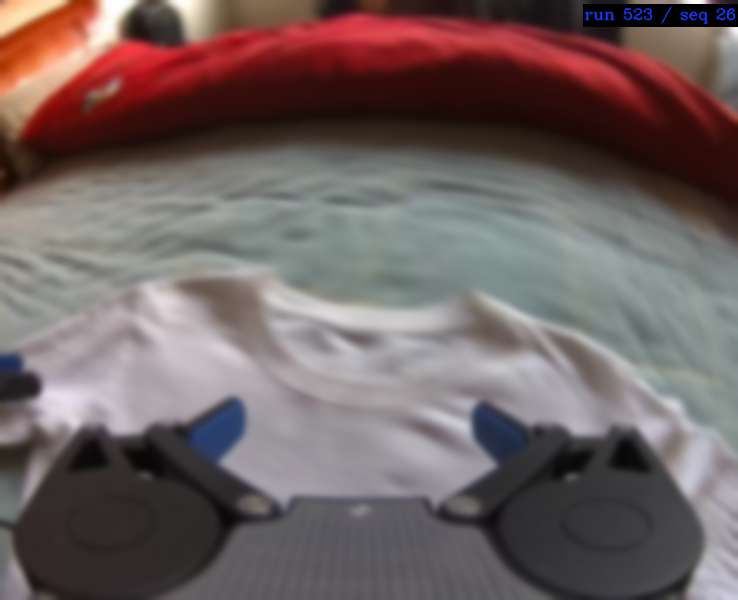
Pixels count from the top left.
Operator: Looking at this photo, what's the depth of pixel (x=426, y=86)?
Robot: I'd say 39 centimetres.
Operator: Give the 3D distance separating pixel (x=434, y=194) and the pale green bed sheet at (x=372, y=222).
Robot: roughly 7 centimetres
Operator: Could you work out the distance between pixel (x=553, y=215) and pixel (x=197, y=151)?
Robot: My estimate is 46 centimetres.
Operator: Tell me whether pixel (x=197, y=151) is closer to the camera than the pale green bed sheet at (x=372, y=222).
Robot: No.
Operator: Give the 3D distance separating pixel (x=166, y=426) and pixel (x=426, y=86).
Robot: My estimate is 45 centimetres.
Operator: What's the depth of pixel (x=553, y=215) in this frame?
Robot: Approximately 30 centimetres.
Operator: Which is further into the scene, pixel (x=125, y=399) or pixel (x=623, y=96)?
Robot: It would be pixel (x=623, y=96).
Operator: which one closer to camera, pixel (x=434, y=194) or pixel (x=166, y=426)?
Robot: The closer one is pixel (x=166, y=426).
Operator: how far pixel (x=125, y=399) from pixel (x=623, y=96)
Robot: Estimated: 65 centimetres.
